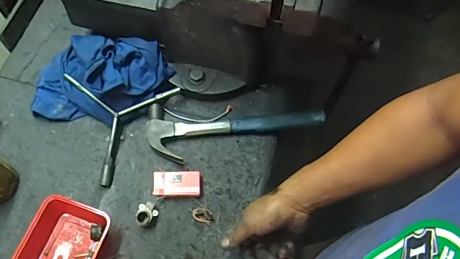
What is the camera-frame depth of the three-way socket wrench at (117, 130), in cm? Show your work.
Opposite edges: (74, 87), (178, 87)
Actual size across the line of sight: about 20.1 cm
Size in the image = 178 - 74 = 104 px
Focal length: about 380 px
Distance = focal length * actual size / size in the image = 380 * 20.1 / 104 = 73.4 cm
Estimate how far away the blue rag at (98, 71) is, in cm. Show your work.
Opposite edges: (39, 76), (167, 85)
Actual size across the line of sight: about 24.4 cm
Size in the image = sqrt((167 - 39)^2 + (85 - 76)^2) = 128 px
Distance = focal length * actual size / size in the image = 380 * 24.4 / 128 = 72.4 cm
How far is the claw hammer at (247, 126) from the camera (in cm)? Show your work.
Opposite edges: (146, 129), (325, 121)
Actual size across the line of sight: about 33.4 cm
Size in the image = sqrt((325 - 146)^2 + (129 - 121)^2) = 179 px
Distance = focal length * actual size / size in the image = 380 * 33.4 / 179 = 70.9 cm
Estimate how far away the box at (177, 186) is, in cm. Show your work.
Opposite edges: (152, 184), (201, 184)
Actual size across the line of sight: about 8.6 cm
Size in the image = 201 - 152 = 49 px
Distance = focal length * actual size / size in the image = 380 * 8.6 / 49 = 66.7 cm
